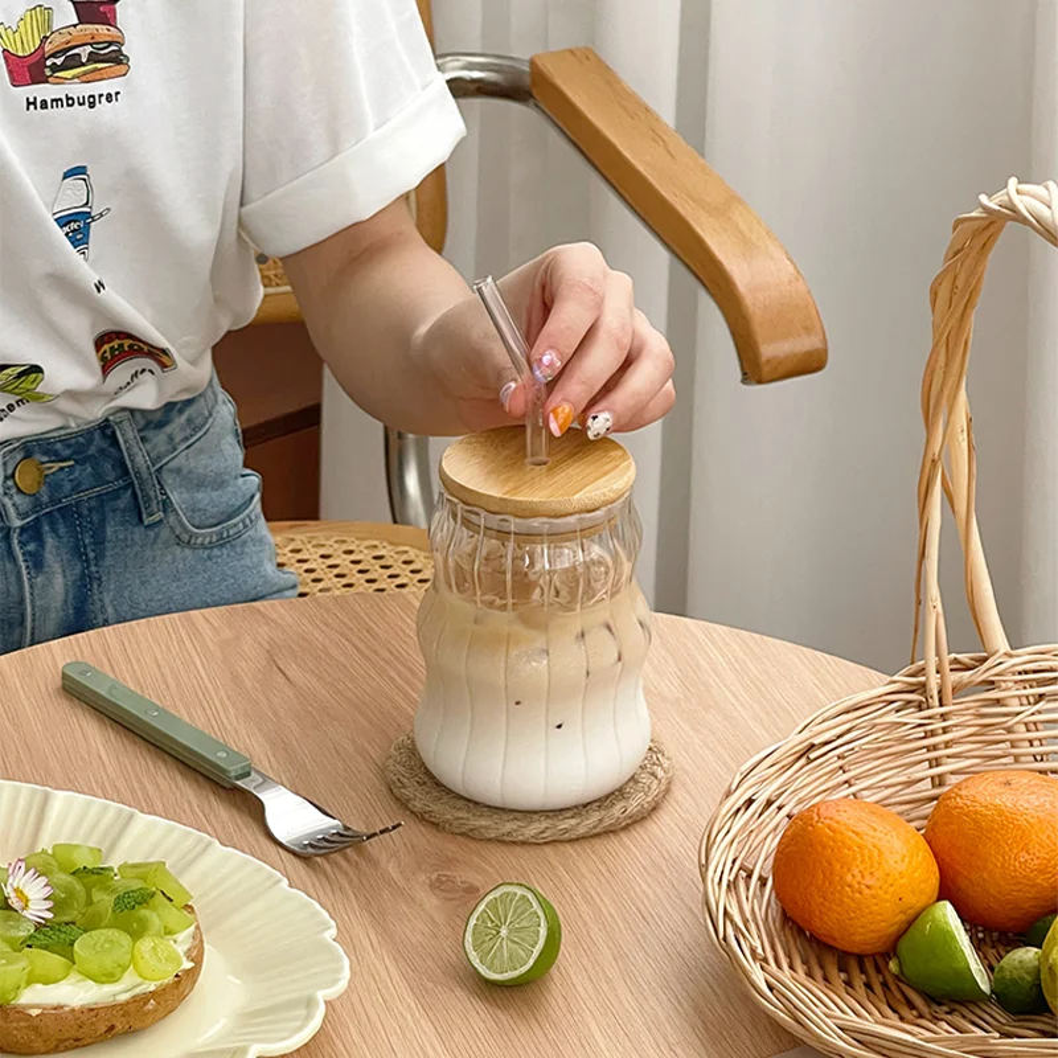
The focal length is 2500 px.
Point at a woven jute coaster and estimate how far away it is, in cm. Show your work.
Pixel: (524, 824)
Edge pixels: (394, 795), (656, 806)
Apparent span = sqrt((656 - 394)**2 + (806 - 795)**2) = 262 px
True span ~ 10.1 cm
Depth = focal length * true span / apparent span = 2500 * 10.1 / 262 = 96.4 cm
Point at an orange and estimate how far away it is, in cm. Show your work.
Pixel: (853, 874)
Edge pixels: (779, 840), (926, 907)
Apparent span = sqrt((926 - 779)**2 + (907 - 840)**2) = 162 px
True span ~ 5.6 cm
Depth = focal length * true span / apparent span = 2500 * 5.6 / 162 = 86.4 cm
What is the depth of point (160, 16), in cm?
113.5
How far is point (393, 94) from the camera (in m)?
1.210
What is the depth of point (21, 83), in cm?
109.6
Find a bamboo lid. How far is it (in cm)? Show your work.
Pixel: (536, 487)
Edge pixels: (441, 472), (635, 476)
Apparent span = sqrt((635 - 441)**2 + (476 - 472)**2) = 194 px
True span ~ 7.3 cm
Depth = focal length * true span / apparent span = 2500 * 7.3 / 194 = 94.1 cm
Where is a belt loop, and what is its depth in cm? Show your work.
Pixel: (139, 467)
Edge pixels: (119, 411), (156, 521)
Apparent span = sqrt((156 - 119)**2 + (521 - 411)**2) = 116 px
True span ~ 5.5 cm
Depth = focal length * true span / apparent span = 2500 * 5.5 / 116 = 118.5 cm
